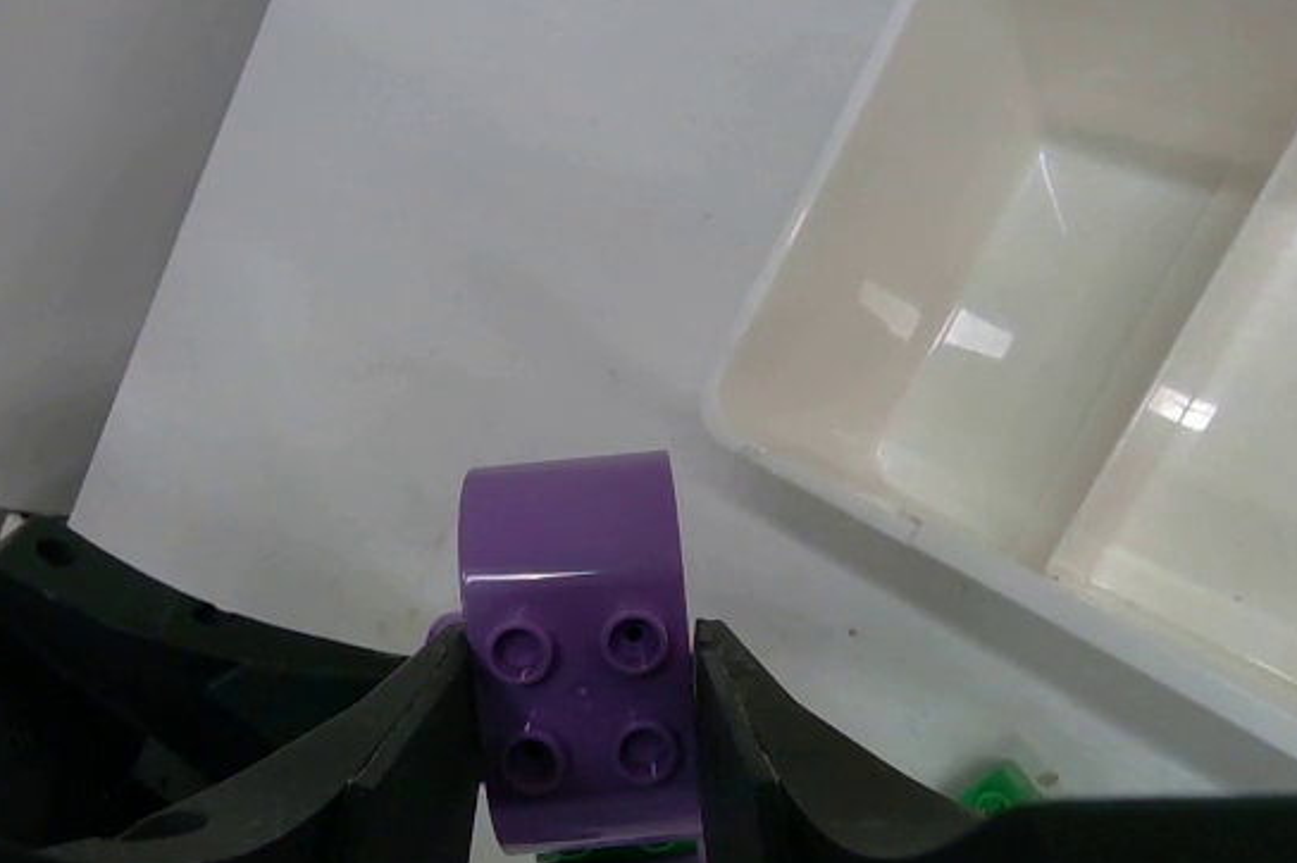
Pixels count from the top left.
Determine the physical width of the small purple plastic brick at [575, 609]. Use millimeters. No need to be exact. 29 millimeters.
Give an estimate of the overall length of the small purple plastic brick at [575, 609]. Use millimeters. No need to be exact. 57 millimeters.
How far from the camera would you say the small purple plastic brick at [575, 609] is (millimeters)? No need to be exact. 131 millimeters.
